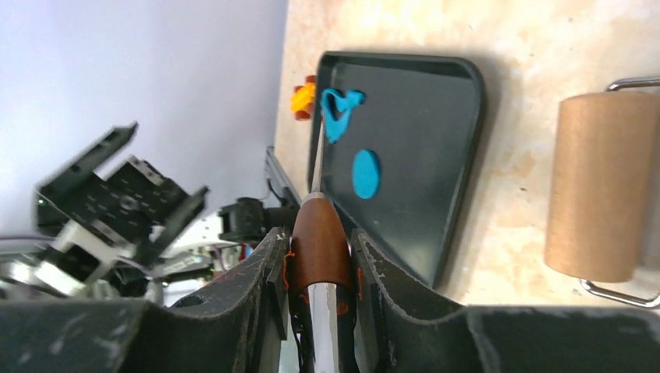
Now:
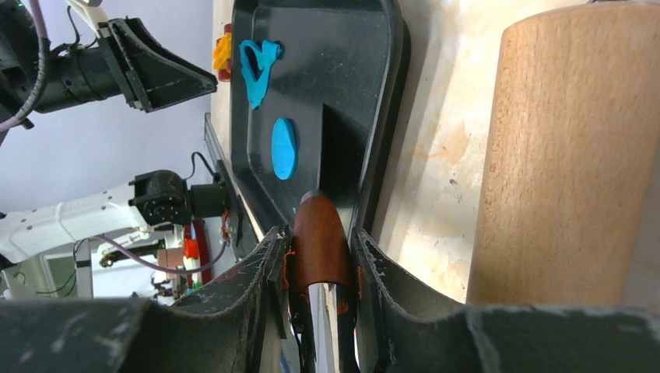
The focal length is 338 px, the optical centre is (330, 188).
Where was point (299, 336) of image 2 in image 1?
moved
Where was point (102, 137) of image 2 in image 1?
[182, 168]
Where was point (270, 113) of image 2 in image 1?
[349, 146]
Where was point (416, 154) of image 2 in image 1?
[493, 172]
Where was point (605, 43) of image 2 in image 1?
[616, 112]
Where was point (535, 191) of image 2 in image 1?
[585, 185]
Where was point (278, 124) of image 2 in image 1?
[360, 155]
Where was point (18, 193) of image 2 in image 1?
hidden
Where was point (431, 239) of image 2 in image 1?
[507, 230]
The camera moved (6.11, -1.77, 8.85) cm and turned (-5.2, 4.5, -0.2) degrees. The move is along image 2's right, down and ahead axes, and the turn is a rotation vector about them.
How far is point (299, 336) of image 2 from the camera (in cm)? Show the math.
In image 1: it moved, so can't triangulate
Estimated depth ≈ 11.0 cm
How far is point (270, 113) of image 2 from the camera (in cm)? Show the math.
In image 1: (349, 146)
Lens distortion: small
Without the rotation = (349, 146) rotated by (5.2, -4.5, 0.2) degrees = (323, 114)
Parallax in x = 323 - 270 = 53 px
Pixels from centre = 323 - 330 = -7 px
Depth = (focal length * move right - pixels from centre * move ahead) / parallax = (338 * 6.11 - (-7) * 8.85) / 53 = (2065.18 - (-61.95)) / 53 = 2127.13 / 53 = 40.1 cm
